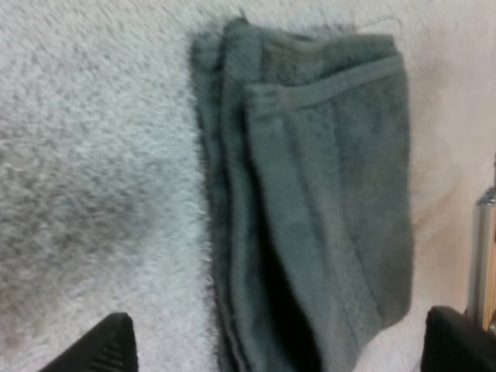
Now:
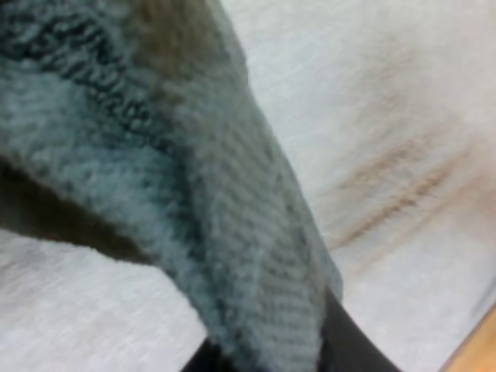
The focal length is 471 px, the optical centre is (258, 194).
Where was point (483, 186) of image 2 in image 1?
[449, 229]
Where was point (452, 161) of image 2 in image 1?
[437, 194]
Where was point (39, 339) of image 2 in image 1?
out of view
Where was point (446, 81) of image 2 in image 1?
[452, 100]
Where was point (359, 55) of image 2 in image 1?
[401, 31]
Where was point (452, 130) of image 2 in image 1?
[444, 159]
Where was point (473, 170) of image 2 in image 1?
[446, 209]
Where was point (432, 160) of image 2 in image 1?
[425, 189]
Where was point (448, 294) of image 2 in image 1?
[401, 350]
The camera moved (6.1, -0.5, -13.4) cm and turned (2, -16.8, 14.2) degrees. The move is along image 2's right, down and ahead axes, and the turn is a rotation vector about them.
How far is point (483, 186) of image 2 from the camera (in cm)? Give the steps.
In image 1: (449, 229)
Lens distortion: small
Corrected for the turn = (449, 229) rotated by (-2, 16.8, -14.2) degrees = (643, 177)
Disparity in x = 643 − 483 = 160 px
Pixels from centre = 643 − 258 = 385 px
Depth = (focal length × move right − pixels from centre × move ahead) ÷ disparity = (471 × 6.1 − 385 × (-13.4)) ÷ 160 = (2873.1 − (-5159)) ÷ 160 = 8032.1 ÷ 160 = 50.2 cm
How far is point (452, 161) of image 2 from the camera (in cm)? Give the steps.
In image 1: (437, 194)
Lens distortion: small
Corrected for the turn = (437, 194) rotated by (-2, 16.8, -14.2) degrees = (614, 141)
Disparity in x = 614 − 452 = 162 px
Pixels from centre = 614 − 258 = 356 px
Depth = (focal length × move right − pixels from centre × move ahead) ÷ disparity = (471 × 6.1 − 356 × (-13.4)) ÷ 162 = (2873.1 − (-4770.4)) ÷ 162 = 7643.5 ÷ 162 = 47.2 cm
